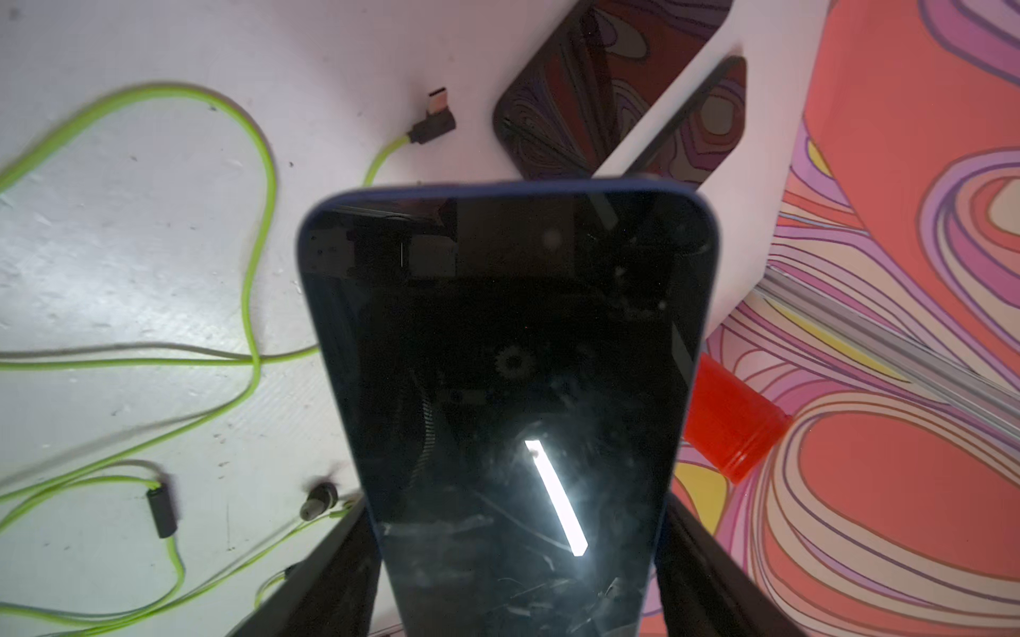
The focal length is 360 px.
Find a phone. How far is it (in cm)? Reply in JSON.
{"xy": [508, 308], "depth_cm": 6.1}
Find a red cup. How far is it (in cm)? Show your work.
Pixel: (738, 425)
Opposite edges: (700, 452), (748, 387)
Size in pixels = sqrt((748 - 700)^2 + (452 - 387)^2) = 81 px
True size: about 9.6 cm
Distance from the camera = focal length * true size / size in pixels = 360 * 9.6 / 81 = 42.7 cm
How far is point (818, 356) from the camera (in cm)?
55.8
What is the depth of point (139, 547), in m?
0.177
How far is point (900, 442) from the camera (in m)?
0.483
